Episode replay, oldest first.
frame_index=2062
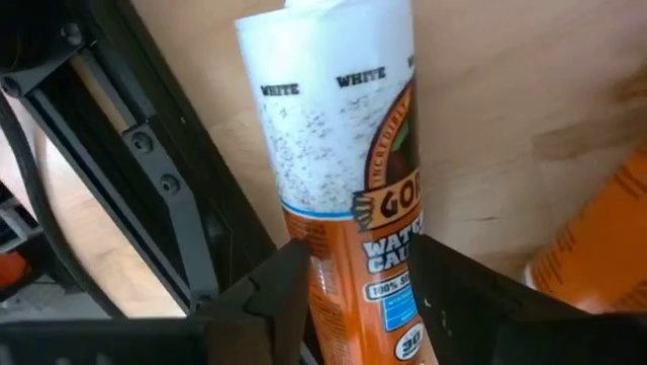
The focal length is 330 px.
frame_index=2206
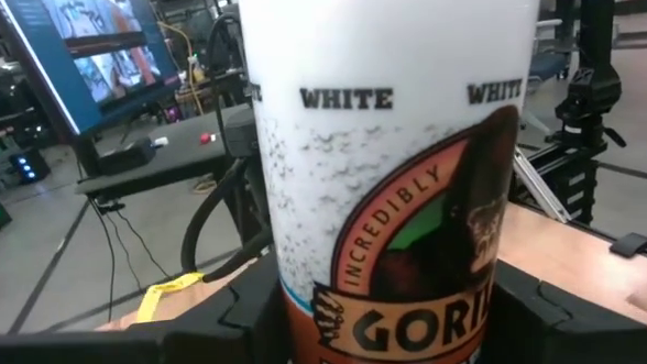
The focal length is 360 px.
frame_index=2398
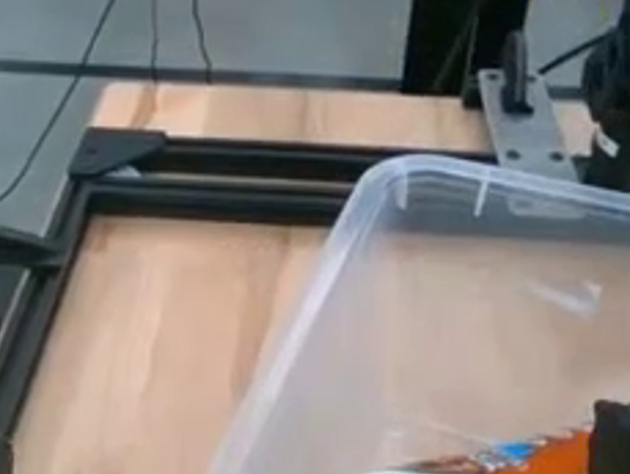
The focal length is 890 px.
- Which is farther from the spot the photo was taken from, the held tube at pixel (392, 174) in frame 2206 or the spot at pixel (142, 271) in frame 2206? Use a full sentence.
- Between the held tube at pixel (392, 174) in frame 2206 and the spot at pixel (142, 271) in frame 2206, the greater distance from the camera belongs to the spot at pixel (142, 271) in frame 2206.
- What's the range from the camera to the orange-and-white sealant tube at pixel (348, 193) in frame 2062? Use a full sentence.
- Looking through the camera, the orange-and-white sealant tube at pixel (348, 193) in frame 2062 is about 102 mm away.
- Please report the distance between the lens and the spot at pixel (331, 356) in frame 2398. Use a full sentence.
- The image puts the spot at pixel (331, 356) in frame 2398 at a depth of 368 mm.
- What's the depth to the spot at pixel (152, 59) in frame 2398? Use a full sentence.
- From the look of it, the spot at pixel (152, 59) in frame 2398 is 2520 mm from the camera.
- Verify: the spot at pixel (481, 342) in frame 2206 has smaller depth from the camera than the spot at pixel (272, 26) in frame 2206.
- No.
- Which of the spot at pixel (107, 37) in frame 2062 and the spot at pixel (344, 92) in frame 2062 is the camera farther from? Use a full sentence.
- Comparing the spot at pixel (344, 92) in frame 2062 and the spot at pixel (107, 37) in frame 2062, the more distant object is the spot at pixel (107, 37) in frame 2062.
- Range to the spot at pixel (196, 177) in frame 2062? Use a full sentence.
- Along the camera's viewing axis, the spot at pixel (196, 177) in frame 2062 is 148 mm out.
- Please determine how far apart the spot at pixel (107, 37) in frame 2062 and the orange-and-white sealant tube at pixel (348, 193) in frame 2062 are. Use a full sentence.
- The real-world distance between the spot at pixel (107, 37) in frame 2062 and the orange-and-white sealant tube at pixel (348, 193) in frame 2062 is approximately 114 mm.
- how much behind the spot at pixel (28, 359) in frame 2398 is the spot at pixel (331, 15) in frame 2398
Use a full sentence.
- From the camera, the spot at pixel (331, 15) in frame 2398 is more distant than the spot at pixel (28, 359) in frame 2398 by 2283 mm.
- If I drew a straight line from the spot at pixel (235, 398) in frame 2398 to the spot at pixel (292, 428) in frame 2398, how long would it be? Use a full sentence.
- Measured in 3D, the distance from the spot at pixel (235, 398) in frame 2398 to the spot at pixel (292, 428) in frame 2398 is 163 mm.
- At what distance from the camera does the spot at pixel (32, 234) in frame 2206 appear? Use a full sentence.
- The spot at pixel (32, 234) in frame 2206 appears at a camera distance of 3442 mm.
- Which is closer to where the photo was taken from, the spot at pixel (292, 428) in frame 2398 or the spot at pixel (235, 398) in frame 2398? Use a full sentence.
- Of the spot at pixel (292, 428) in frame 2398 and the spot at pixel (235, 398) in frame 2398, the lower depth value goes to the spot at pixel (292, 428) in frame 2398.
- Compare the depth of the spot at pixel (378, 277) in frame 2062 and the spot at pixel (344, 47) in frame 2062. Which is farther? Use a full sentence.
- Seen from the camera, of the spot at pixel (378, 277) in frame 2062 and the spot at pixel (344, 47) in frame 2062 the further one is the spot at pixel (378, 277) in frame 2062.
